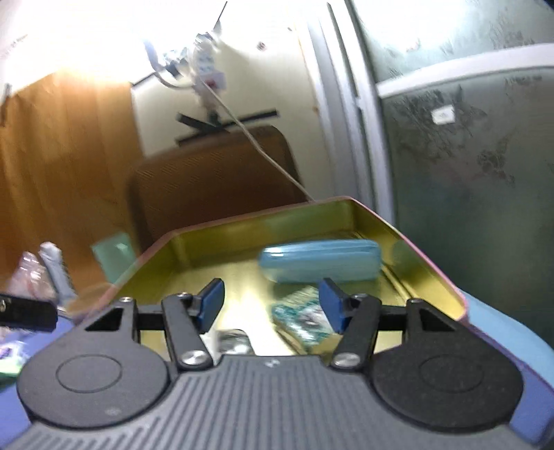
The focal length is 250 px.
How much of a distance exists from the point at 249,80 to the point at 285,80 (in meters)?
0.085

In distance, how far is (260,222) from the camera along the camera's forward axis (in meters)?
0.410

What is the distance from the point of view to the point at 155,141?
494mm

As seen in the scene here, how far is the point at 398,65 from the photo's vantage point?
12.18 inches

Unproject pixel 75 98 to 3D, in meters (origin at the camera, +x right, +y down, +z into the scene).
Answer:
(-0.446, -0.283, 0.409)

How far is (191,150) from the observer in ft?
1.629

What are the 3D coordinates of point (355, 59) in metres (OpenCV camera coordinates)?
(0.155, -0.298, 0.387)

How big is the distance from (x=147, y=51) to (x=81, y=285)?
525 millimetres

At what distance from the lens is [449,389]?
37 millimetres

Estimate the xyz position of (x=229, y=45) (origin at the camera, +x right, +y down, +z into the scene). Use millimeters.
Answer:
(-97, -407, 489)

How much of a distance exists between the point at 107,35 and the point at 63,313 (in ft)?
2.011

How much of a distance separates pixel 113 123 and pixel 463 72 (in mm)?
631

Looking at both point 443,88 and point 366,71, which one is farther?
point 366,71

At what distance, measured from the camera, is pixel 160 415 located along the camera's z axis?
0.036 m

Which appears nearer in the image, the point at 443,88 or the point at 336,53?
the point at 443,88

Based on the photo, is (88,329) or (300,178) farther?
(300,178)

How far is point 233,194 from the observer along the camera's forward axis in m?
0.527

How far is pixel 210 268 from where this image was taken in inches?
15.23

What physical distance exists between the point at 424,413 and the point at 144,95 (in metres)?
0.613

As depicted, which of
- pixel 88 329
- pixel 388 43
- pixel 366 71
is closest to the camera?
pixel 88 329

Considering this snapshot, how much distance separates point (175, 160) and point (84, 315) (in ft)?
1.152

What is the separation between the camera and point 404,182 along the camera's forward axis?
39.7 cm

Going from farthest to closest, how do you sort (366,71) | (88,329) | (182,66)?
(182,66)
(366,71)
(88,329)
